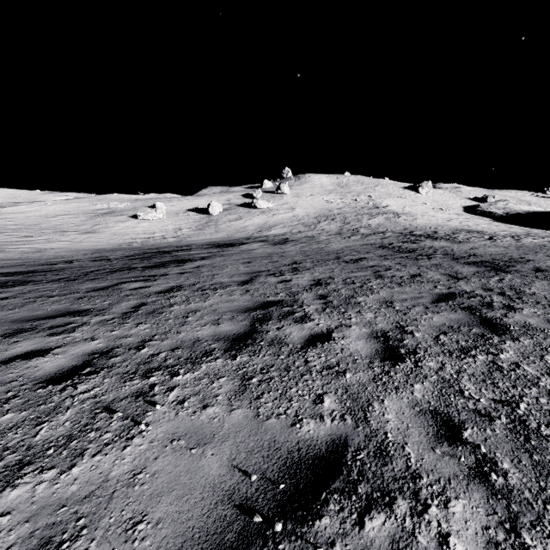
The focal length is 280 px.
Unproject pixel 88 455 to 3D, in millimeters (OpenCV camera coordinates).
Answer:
(-1473, 1426, 2178)

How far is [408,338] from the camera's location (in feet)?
13.7

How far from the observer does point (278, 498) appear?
1.81 meters

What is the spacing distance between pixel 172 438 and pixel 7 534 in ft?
3.32

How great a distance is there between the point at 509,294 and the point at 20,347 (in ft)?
31.1

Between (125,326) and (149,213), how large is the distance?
3744 cm

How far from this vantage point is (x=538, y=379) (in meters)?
3.07

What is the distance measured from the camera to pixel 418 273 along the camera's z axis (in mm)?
8820

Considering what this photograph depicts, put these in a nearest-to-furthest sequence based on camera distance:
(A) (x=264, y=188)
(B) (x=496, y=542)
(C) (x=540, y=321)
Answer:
(B) (x=496, y=542), (C) (x=540, y=321), (A) (x=264, y=188)

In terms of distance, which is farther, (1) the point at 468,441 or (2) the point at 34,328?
(2) the point at 34,328

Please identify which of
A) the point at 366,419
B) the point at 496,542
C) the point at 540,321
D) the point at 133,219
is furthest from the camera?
the point at 133,219

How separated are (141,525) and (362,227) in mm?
32138

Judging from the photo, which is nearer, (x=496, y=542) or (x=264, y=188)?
(x=496, y=542)

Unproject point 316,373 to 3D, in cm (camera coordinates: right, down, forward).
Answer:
(50, 117, 327)

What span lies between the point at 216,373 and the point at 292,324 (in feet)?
6.03

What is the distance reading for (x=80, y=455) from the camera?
2.18 m

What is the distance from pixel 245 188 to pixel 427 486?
7795cm

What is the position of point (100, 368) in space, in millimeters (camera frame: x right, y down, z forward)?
(-2216, 1181, 3484)

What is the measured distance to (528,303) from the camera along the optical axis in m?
5.64

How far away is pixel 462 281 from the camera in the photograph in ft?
25.1

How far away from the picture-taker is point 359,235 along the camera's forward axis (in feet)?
83.6

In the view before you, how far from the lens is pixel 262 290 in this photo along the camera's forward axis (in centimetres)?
716

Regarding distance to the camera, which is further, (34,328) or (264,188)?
(264,188)
